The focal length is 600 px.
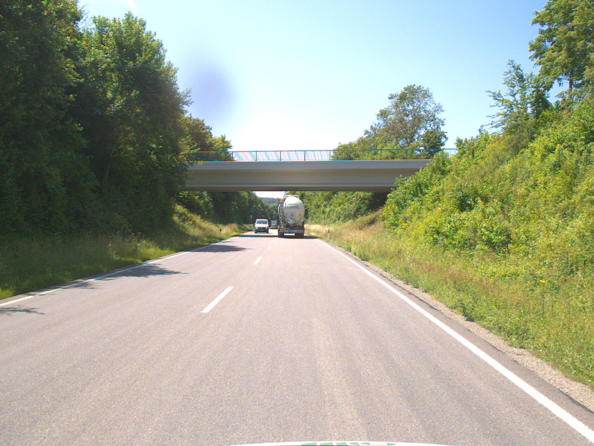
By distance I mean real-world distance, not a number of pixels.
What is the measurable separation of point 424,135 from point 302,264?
5457 centimetres

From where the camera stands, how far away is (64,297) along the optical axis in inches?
488

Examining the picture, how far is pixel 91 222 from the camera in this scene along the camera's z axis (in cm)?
3019

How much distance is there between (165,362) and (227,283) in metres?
8.36

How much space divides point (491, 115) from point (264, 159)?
83.4 ft

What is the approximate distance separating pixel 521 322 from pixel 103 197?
97.5 ft

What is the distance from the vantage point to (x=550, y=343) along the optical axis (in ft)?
23.9

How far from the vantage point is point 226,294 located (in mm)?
12639

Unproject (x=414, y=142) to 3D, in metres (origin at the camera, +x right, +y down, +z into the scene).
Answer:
(13.91, -9.09, 70.28)

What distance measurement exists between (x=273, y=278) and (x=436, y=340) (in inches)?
342

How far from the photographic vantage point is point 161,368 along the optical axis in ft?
20.6

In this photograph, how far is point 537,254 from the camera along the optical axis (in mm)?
19005

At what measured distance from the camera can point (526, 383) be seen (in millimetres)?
5695

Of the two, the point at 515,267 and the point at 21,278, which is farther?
the point at 515,267

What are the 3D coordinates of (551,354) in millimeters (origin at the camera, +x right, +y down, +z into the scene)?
(3086, 1509, 7171)

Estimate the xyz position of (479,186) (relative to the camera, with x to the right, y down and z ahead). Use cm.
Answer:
(948, -183, 3079)

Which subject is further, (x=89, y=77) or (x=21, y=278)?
(x=89, y=77)

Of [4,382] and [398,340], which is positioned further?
[398,340]

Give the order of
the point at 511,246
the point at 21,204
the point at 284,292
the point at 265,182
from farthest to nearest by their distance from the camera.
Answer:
1. the point at 265,182
2. the point at 21,204
3. the point at 511,246
4. the point at 284,292

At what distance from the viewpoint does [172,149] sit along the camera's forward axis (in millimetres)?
39711

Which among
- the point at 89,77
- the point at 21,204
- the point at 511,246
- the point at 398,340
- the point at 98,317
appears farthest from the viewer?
the point at 89,77

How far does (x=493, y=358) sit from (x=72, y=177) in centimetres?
2463

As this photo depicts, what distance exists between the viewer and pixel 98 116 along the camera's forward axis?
105 ft
